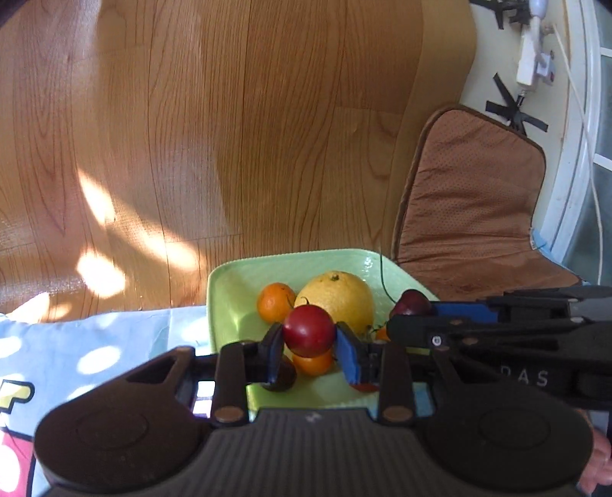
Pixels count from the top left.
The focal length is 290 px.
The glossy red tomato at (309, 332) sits 5.5 inches from the camera.
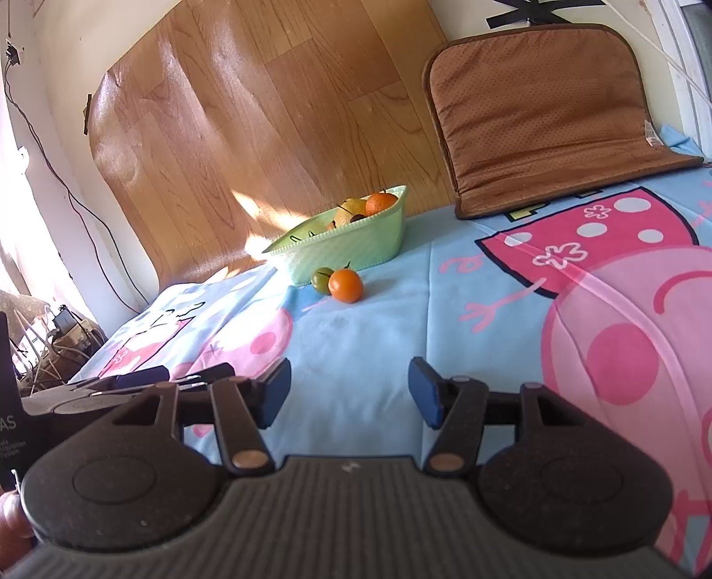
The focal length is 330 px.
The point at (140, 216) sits 26.1 inches from the camera.
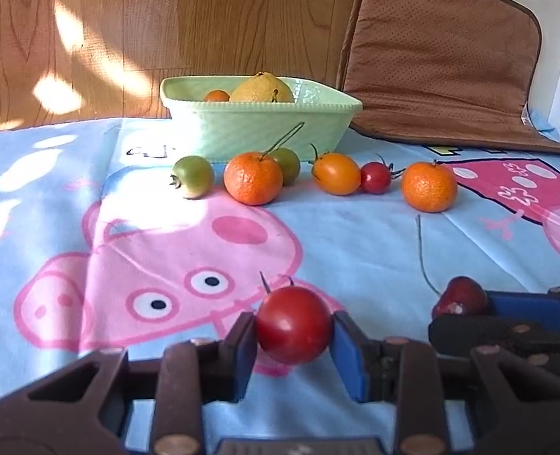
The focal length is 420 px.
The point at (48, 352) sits 6.0 inches from the camera.
